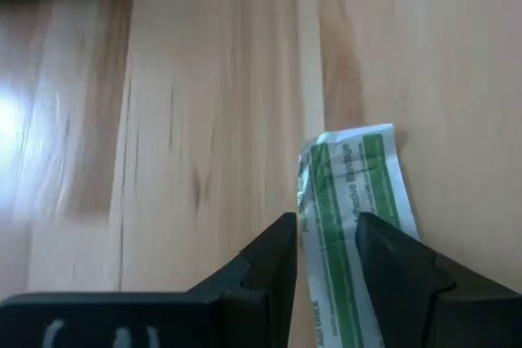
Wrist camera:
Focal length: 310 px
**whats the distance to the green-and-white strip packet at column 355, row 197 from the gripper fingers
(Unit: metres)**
0.02m

